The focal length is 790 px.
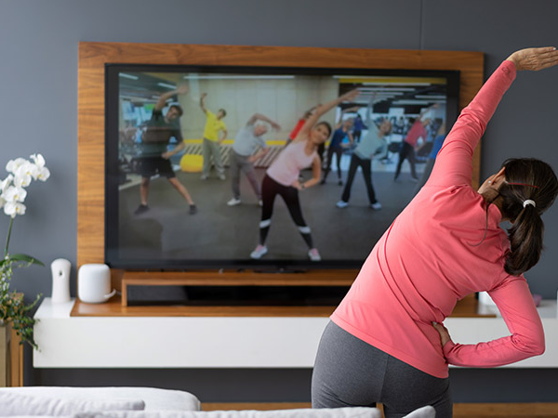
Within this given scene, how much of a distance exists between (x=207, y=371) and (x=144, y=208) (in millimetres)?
898

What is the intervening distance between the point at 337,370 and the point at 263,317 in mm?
1659

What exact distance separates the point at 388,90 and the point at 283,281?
3.56 ft

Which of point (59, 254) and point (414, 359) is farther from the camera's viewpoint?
point (59, 254)

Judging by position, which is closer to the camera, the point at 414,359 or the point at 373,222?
the point at 414,359

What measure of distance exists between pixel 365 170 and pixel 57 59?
1604 millimetres

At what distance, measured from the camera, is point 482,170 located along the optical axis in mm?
4106

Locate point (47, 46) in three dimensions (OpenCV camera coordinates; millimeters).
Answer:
(-1121, -788, 3872)

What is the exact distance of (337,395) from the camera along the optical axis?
82.5 inches

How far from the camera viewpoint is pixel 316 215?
3.98m

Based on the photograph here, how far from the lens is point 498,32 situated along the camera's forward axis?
402 centimetres

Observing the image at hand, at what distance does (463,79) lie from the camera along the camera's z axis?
3.99 meters

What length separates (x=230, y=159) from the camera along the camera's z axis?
3.91 metres

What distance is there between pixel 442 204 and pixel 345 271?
82.0 inches

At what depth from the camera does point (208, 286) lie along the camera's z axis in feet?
12.6

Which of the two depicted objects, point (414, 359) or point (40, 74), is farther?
point (40, 74)

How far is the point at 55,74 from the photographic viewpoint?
3.88m

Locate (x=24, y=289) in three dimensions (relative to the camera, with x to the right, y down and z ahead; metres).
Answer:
(-1.26, 0.40, 3.97)

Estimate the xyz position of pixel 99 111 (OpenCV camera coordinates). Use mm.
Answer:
(-869, -472, 3867)

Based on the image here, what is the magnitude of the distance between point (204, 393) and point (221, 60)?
5.53 ft

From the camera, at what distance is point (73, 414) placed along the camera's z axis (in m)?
1.72
